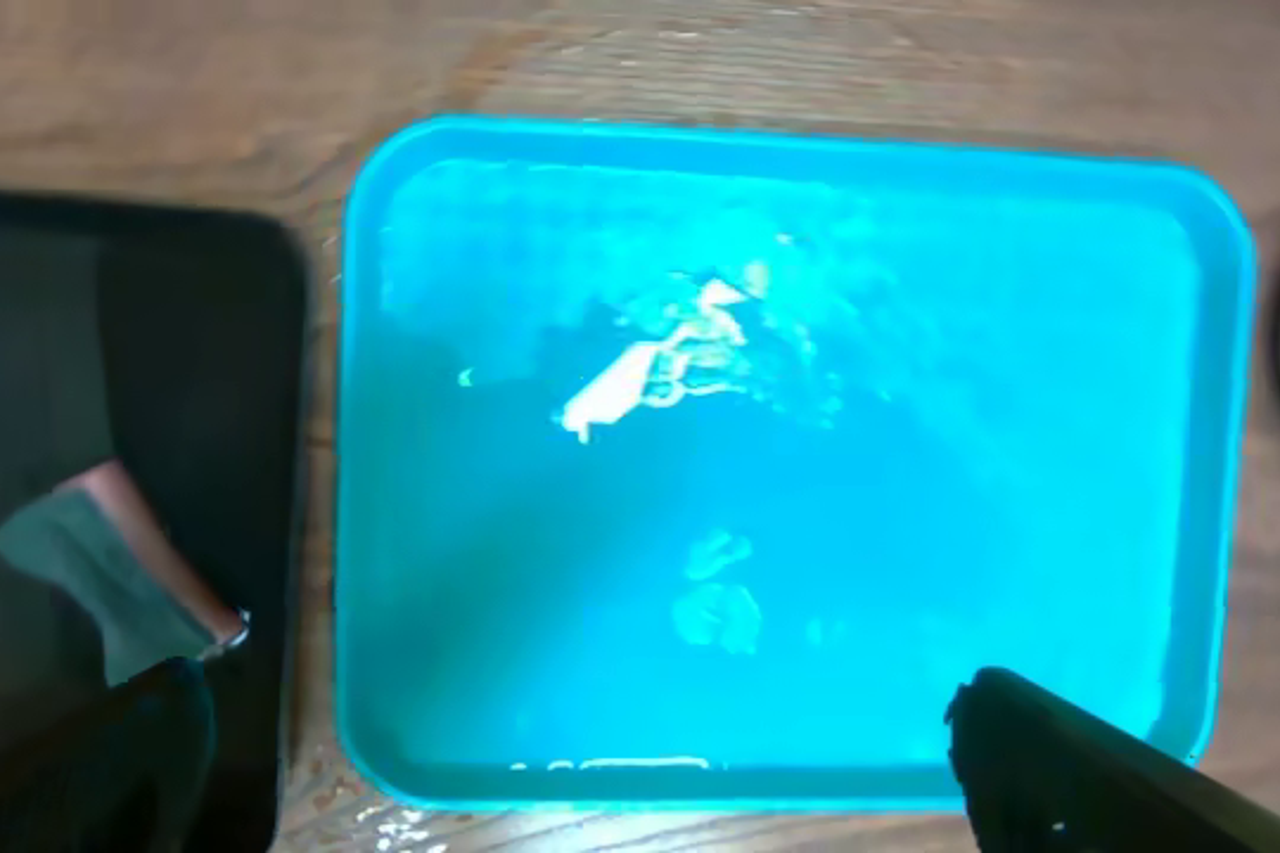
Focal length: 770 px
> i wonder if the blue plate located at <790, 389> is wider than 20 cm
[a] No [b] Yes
b
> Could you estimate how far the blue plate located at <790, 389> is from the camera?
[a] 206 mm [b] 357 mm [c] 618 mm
b
